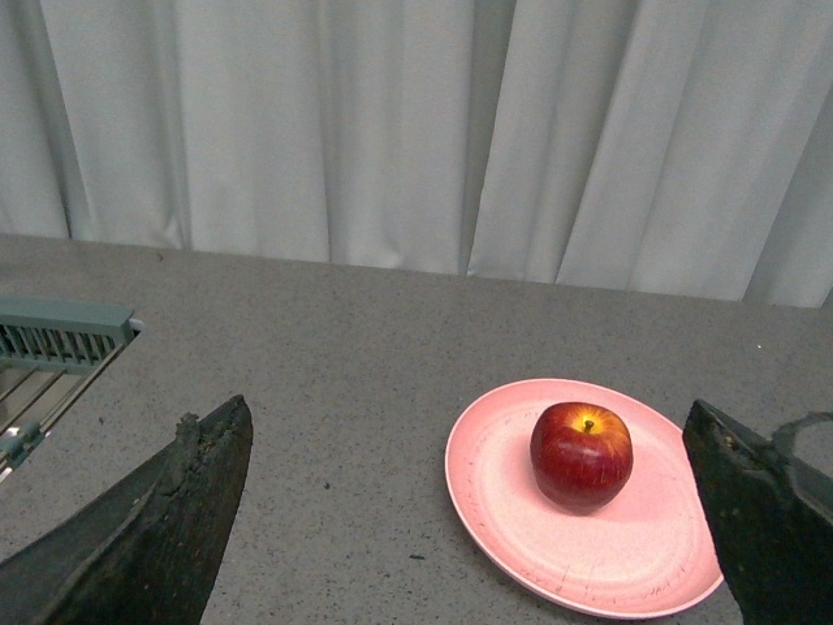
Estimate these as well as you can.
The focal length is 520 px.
the wide salmon-pink plate at 638,559 / the apple at 579,443 distance ... 9.5 cm.
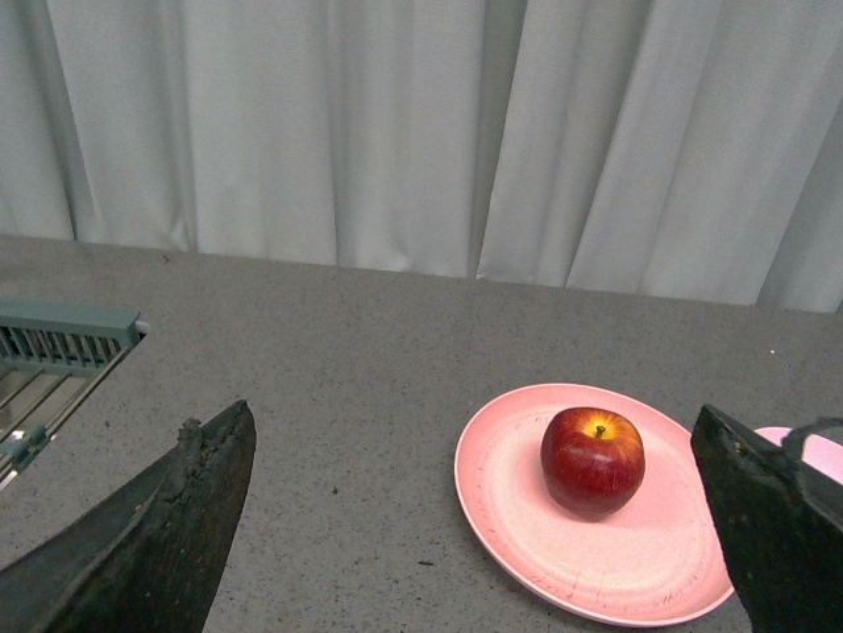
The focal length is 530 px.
the grey-green slatted rack at 59,346 / the wide salmon-pink plate at 646,566 distance ... 64.9 cm.
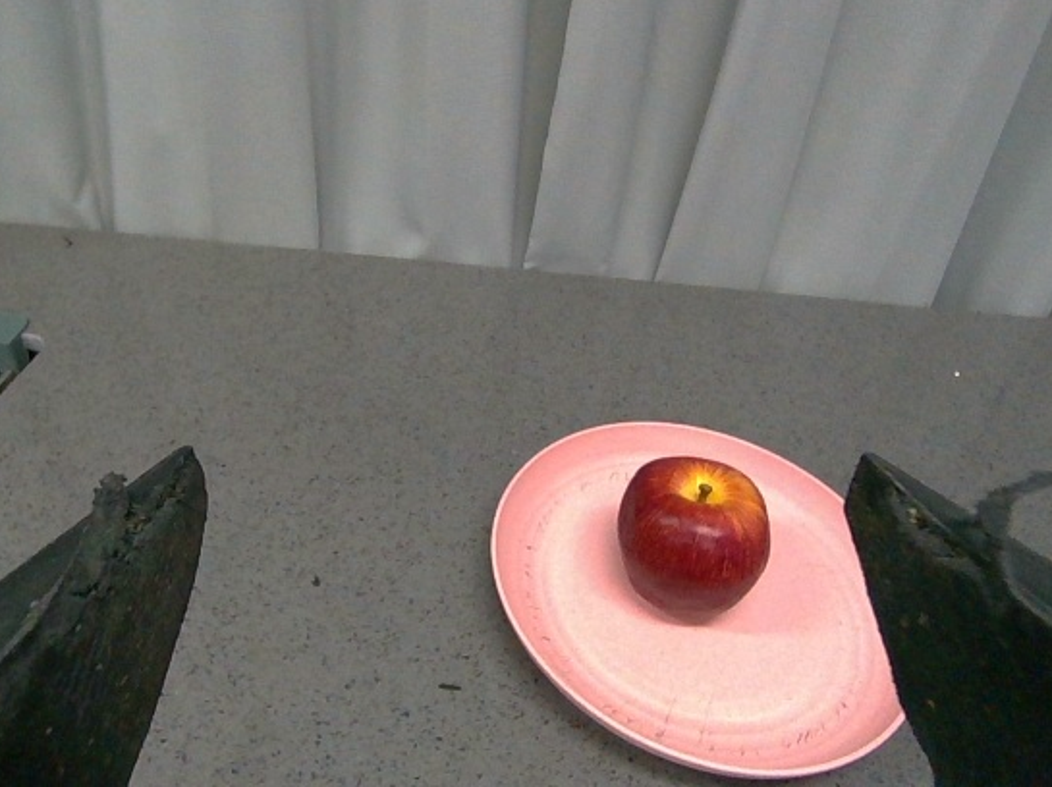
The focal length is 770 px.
the wide salmon-pink plate at 778,689 / the apple at 692,515 distance ... 9.6 cm.
